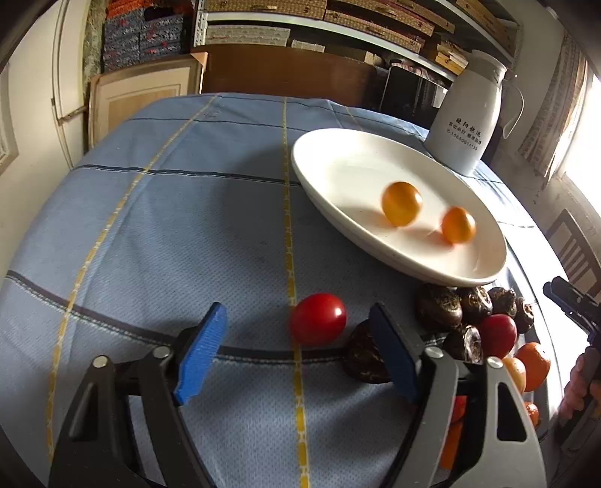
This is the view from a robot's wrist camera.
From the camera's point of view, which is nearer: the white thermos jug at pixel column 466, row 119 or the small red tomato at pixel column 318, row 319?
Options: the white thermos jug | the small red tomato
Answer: the small red tomato
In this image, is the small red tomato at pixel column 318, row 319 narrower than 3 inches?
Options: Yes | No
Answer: Yes
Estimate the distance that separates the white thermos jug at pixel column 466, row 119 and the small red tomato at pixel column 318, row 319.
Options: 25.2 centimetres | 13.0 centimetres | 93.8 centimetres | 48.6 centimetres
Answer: 48.6 centimetres
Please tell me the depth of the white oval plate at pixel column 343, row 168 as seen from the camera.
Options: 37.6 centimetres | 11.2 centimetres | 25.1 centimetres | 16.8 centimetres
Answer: 25.1 centimetres
